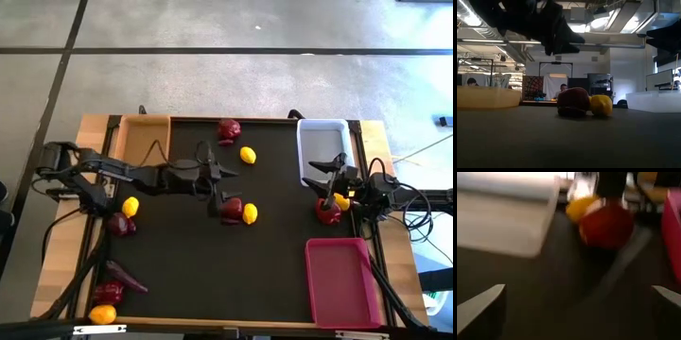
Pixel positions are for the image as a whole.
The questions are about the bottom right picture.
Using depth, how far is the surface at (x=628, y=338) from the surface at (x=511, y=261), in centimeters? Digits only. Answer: 19.8
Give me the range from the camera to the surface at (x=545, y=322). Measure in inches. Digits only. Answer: 12.4
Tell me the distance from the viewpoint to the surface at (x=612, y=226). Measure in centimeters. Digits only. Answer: 40.7
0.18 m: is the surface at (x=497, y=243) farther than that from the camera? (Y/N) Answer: Y
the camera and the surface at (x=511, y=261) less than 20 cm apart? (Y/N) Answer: N
